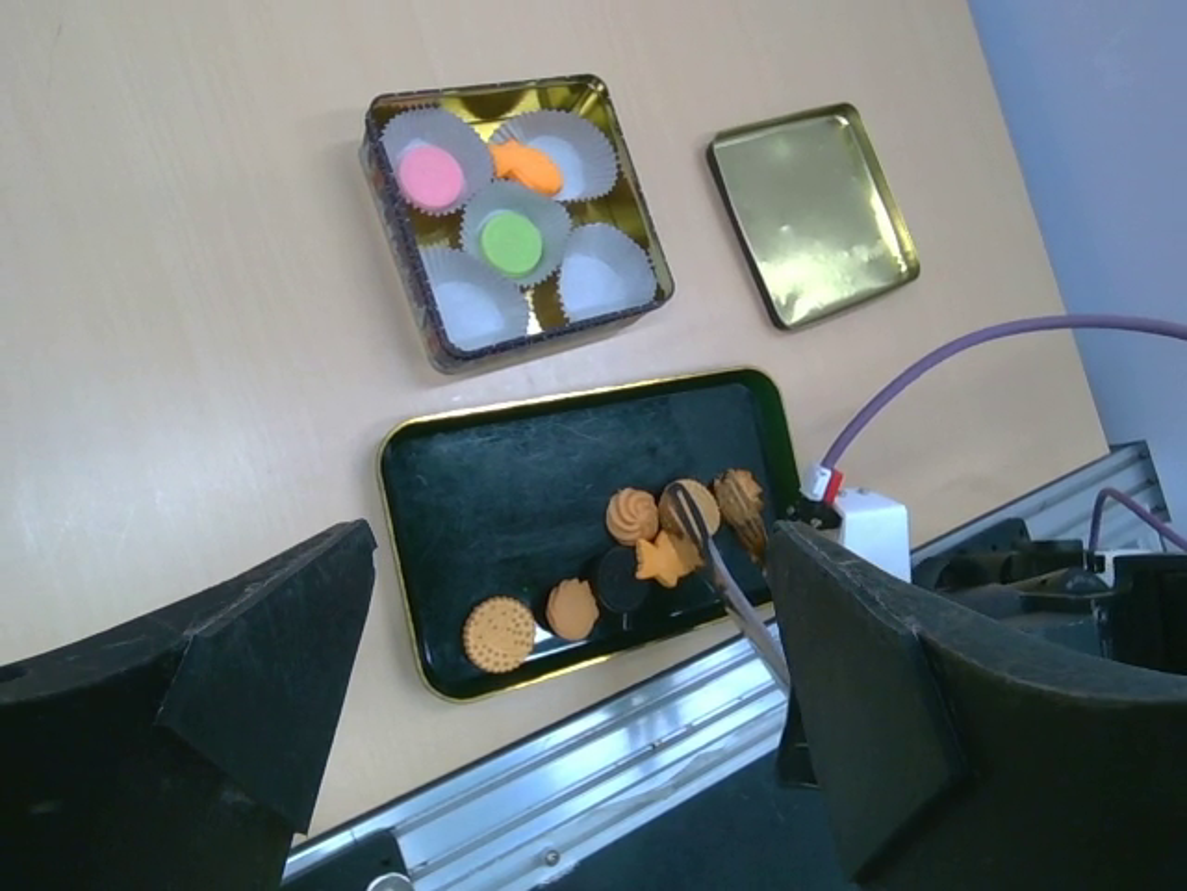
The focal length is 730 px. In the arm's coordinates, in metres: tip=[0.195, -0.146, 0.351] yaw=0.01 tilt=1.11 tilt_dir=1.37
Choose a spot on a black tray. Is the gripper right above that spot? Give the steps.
Black tray: at (496, 492)
Where the gripper would land: (385, 569)
Offset right in the image ≈ 0.071 m
Offset up in the image ≈ 0.051 m
Image right, in the arm's axes = (cos(yaw), sin(yaw)) = (cos(0.01), sin(0.01)) = (1.000, 0.010)
Image up, in the arm's axes = (-sin(yaw), cos(yaw)) = (-0.010, 1.000)
Move = offset right × image right + offset up × image up = 0.071 × (1.000, 0.010) + 0.051 × (-0.010, 1.000) = (0.070, 0.052) m
New position = tip + move = (0.195, -0.146) + (0.070, 0.052) = (0.265, -0.094) m
Length of the move = √(0.070² + 0.052²) = 0.087 m
Lined up (within 0.02 m)? 0.087 ≥ 0.02, so no
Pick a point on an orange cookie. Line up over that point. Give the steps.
Orange cookie: at (501, 626)
Where the gripper would land: (385, 569)
Offset right in the image ≈ 0.074 m
Offset up in the image ≈ -0.037 m
Image right, in the arm's axes = (cos(yaw), sin(yaw)) = (cos(0.01), sin(0.01)) = (1.000, 0.010)
Image up, in the arm's axes = (-sin(yaw), cos(yaw)) = (-0.010, 1.000)
Move = offset right × image right + offset up × image up = 0.074 × (1.000, 0.010) + (-0.037) × (-0.010, 1.000) = (0.074, -0.036) m
New position = tip + move = (0.195, -0.146) + (0.074, -0.036) = (0.269, -0.182) m
Length of the move = √(0.074² + (-0.036)²) = 0.082 m
Lined up before the move (within 0.02 m)? 0.082 ≥ 0.02, so no
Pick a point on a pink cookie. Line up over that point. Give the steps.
Pink cookie: at (431, 177)
Where the gripper would land: (385, 569)
Offset right in the image ≈ 0.015 m
Offset up in the image ≈ 0.260 m
Image right, in the arm's axes = (cos(yaw), sin(yaw)) = (cos(0.01), sin(0.01)) = (1.000, 0.010)
Image up, in the arm's axes = (-sin(yaw), cos(yaw)) = (-0.010, 1.000)
Move = offset right × image right + offset up × image up = 0.015 × (1.000, 0.010) + 0.260 × (-0.010, 1.000) = (0.012, 0.260) m
New position = tip + move = (0.195, -0.146) + (0.012, 0.260) = (0.207, 0.114) m
Length of the move = √(0.012² + 0.260²) = 0.260 m
Lined up before the move (within 0.02 m)? 0.260 ≥ 0.02, so no
